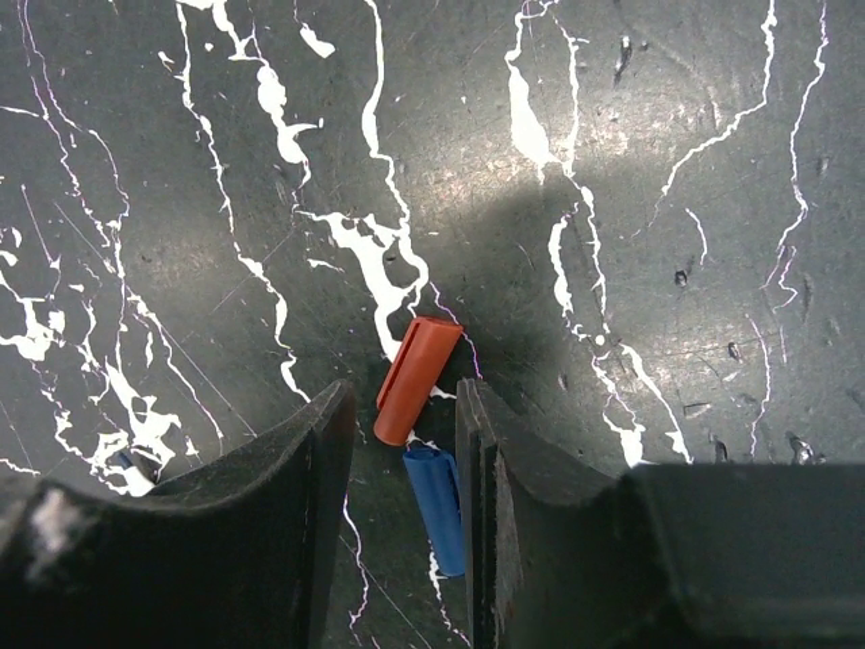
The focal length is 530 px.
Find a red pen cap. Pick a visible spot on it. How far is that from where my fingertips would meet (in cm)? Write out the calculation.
Where the fingertips would meet: pixel (404, 389), depth ~ 14.9 cm
Red pen cap: pixel (430, 338), depth ~ 15.2 cm
Ahead = object depth - fingertip depth = 15.2 - 14.9 = 0.3 cm
Right of the fingertips ~ 0.7 cm
Down from the fingertips ~ -1.4 cm
Distance = sqrt(ahead**2 + right**2 + down**2) = sqrt(0.3**2 + 0.7**2 + (-1.4)**2) = 1.6 cm
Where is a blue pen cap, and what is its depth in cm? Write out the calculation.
Position in the image: (430, 467)
Edges: (424, 446), (464, 569)
Span in pixels = sqrt((464 - 424)**2 + (569 - 446)**2) = 129 px
True span ~ 4.1 cm
Depth = focal length * true span / span in pixels = 530 * 4.1 / 129 = 16.8 cm
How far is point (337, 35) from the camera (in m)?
0.15
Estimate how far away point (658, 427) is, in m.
0.16
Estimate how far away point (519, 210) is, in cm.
15.0
